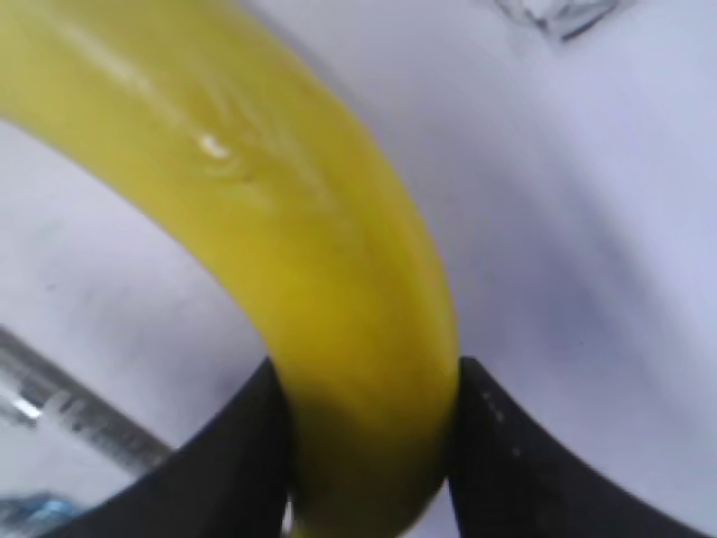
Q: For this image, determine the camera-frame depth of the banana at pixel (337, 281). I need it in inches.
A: 3
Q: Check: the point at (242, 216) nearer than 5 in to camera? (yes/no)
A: Yes.
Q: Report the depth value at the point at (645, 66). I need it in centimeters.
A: 12
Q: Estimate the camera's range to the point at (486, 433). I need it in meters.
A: 0.09
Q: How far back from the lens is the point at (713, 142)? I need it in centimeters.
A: 13
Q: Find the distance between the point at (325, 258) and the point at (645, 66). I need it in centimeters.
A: 9
